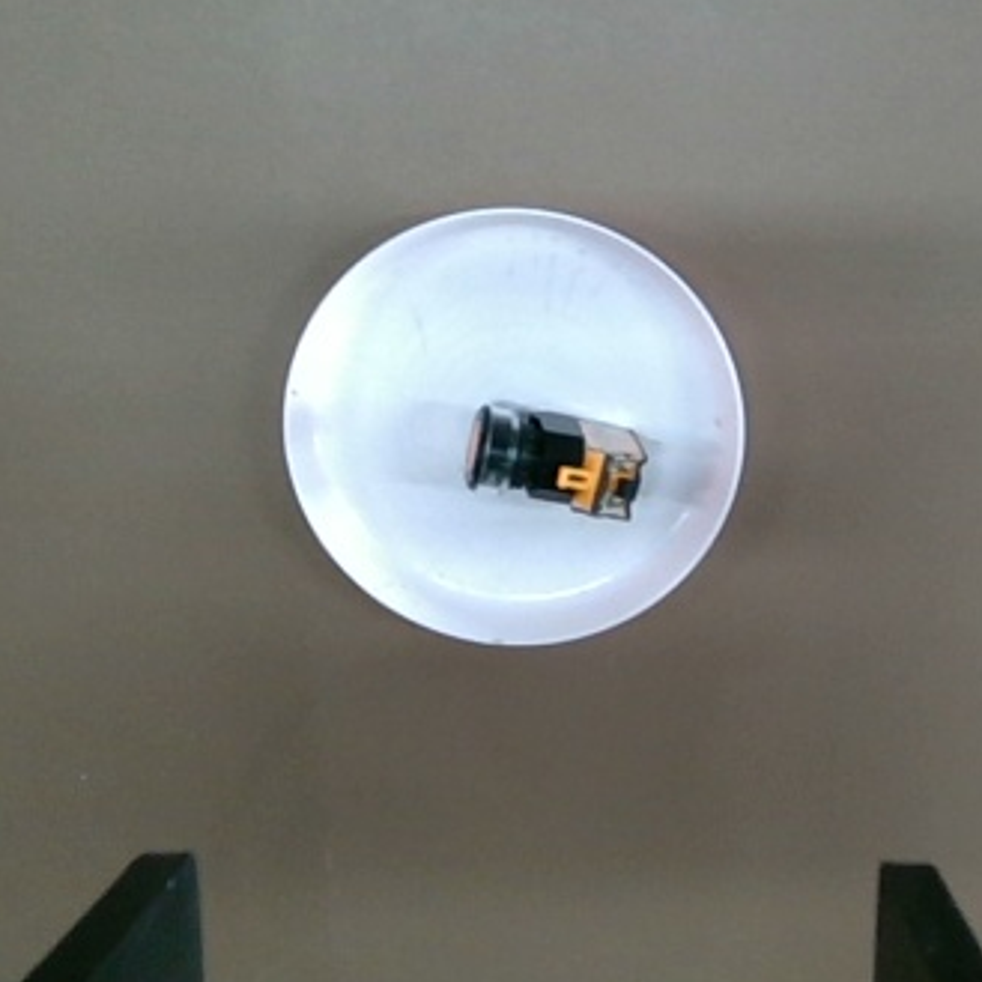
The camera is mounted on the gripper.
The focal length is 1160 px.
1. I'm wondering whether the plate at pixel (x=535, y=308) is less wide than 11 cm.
no
